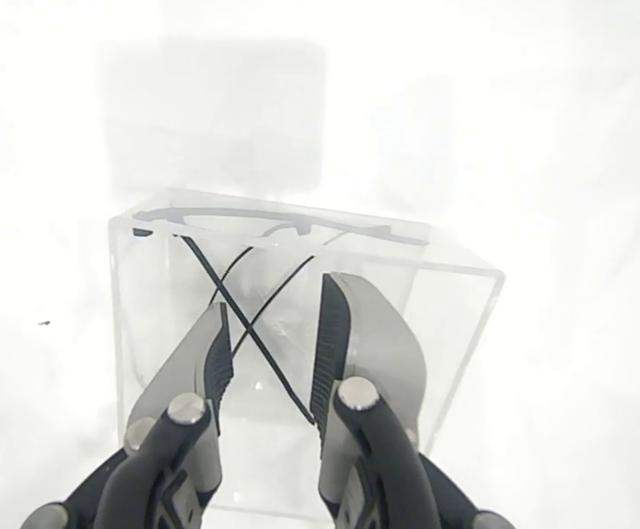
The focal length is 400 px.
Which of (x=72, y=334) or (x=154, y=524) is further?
(x=72, y=334)

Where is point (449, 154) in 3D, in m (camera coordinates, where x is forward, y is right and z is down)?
(0.130, 0.038, -0.032)

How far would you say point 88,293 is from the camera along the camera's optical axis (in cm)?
13.4

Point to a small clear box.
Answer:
(448, 345)

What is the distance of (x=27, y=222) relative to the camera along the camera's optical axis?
0.406 feet

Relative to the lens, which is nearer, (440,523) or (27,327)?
(440,523)

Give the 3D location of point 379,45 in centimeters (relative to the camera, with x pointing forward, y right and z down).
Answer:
(11.8, 1.5, -5.9)

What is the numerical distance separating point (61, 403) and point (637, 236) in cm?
22.1

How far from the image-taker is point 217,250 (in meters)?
0.13

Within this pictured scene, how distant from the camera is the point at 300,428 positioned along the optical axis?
0.536ft

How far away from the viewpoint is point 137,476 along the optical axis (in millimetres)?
65

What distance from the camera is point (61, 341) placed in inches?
5.50

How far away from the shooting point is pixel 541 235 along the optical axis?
0.14m

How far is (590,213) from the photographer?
0.463ft

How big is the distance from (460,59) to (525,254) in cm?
6.5

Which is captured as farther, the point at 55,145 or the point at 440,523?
the point at 55,145

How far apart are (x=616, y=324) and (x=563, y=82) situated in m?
0.09

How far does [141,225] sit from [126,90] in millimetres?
39
